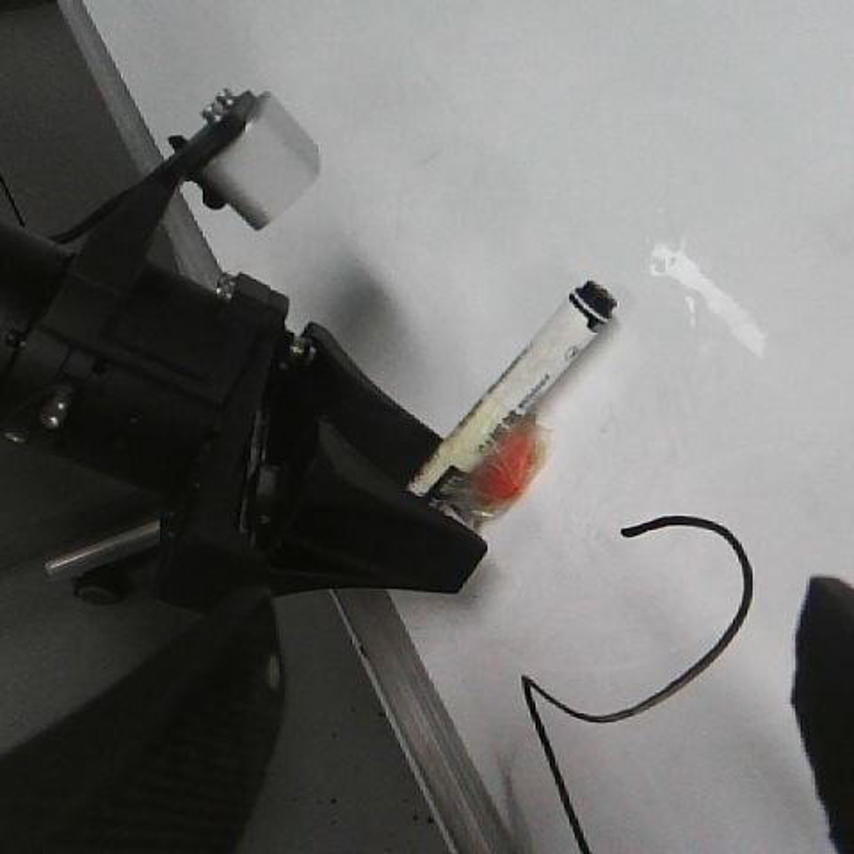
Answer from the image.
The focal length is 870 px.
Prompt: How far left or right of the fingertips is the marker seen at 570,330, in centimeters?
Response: 0.9 cm right

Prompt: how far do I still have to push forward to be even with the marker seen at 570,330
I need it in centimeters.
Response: approx. 18.1 cm

